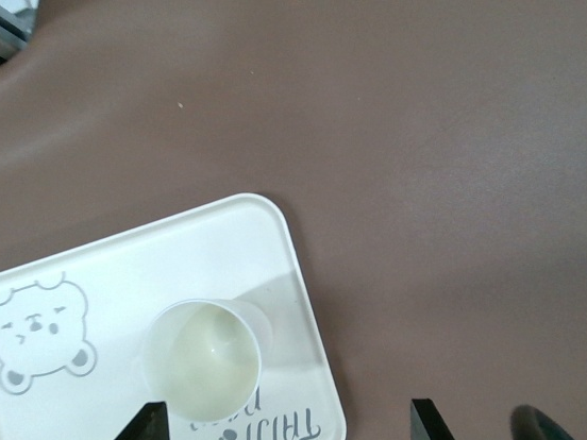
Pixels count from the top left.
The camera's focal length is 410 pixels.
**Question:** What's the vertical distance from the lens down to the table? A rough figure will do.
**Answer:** approx. 0.32 m

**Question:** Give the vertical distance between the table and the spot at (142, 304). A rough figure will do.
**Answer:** approx. 0.00 m

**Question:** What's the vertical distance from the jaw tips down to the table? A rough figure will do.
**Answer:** approx. 0.16 m

